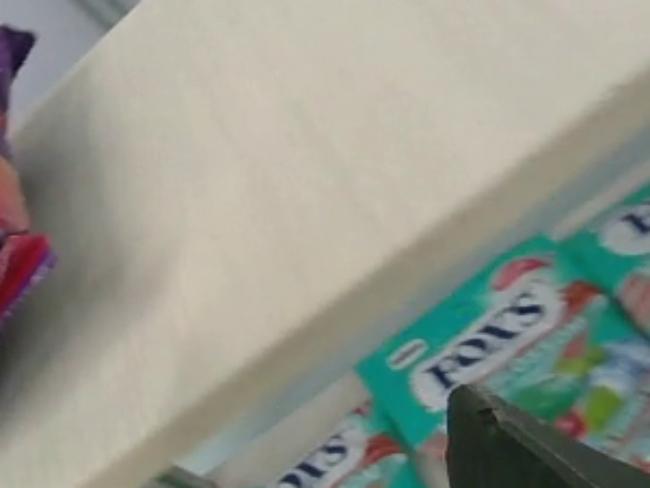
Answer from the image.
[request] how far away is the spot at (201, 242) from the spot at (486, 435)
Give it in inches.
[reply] That's roughly 5.4 inches.
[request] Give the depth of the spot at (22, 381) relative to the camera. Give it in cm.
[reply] Close to 26.2 centimetres.
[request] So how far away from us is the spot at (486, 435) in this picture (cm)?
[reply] Estimated at 13.0 centimetres.
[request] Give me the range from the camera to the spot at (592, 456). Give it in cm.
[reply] Roughly 11.1 centimetres.
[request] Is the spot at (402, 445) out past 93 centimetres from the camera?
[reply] No
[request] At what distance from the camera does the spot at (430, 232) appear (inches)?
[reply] The spot at (430, 232) sits about 8.1 inches away.
